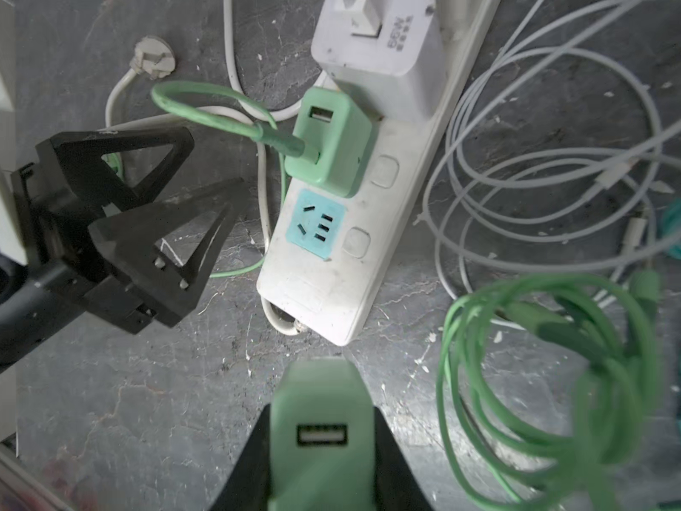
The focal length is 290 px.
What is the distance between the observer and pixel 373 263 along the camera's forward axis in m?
0.171

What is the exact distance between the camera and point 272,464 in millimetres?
68

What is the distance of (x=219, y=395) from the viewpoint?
259 mm

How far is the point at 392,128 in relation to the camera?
6.50 inches

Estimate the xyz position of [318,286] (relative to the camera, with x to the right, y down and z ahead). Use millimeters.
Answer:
(-15, 19, 185)

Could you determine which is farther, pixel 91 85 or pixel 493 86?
pixel 91 85

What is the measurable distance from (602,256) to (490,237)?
0.052m

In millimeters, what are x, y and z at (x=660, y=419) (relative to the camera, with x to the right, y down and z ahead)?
(156, 75, 149)

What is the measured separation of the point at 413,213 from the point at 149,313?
17.1 cm

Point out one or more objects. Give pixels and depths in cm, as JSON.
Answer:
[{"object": "white power strip", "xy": [328, 292], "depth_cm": 18.2}, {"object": "green plug", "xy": [322, 442], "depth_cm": 6.9}]

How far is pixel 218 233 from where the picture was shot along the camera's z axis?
0.170 metres

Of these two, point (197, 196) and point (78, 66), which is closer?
point (197, 196)

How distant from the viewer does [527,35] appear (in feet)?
0.549

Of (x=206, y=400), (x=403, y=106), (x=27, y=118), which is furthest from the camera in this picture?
(x=27, y=118)

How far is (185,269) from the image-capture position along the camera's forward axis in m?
0.169

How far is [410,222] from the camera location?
0.193m

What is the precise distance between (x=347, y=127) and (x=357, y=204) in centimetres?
5.1

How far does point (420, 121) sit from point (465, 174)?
0.152ft
